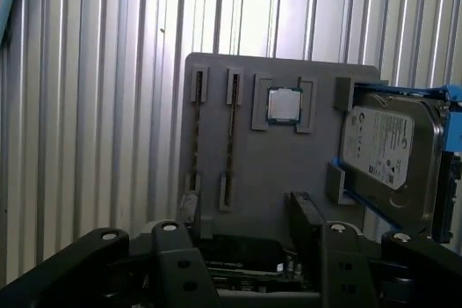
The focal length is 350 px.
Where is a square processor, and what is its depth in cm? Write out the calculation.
Position in the image: (285, 100)
Edges: (283, 123), (285, 88)
Apparent size = √((285 − 283)² + (123 − 88)²) = 35 px
Real size ≈ 3.6 cm
Depth = focal length × real size ÷ apparent size = 350 × 3.6 ÷ 35 = 36.0 cm
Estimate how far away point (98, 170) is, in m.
0.375
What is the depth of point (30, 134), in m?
0.368
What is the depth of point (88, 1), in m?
0.358
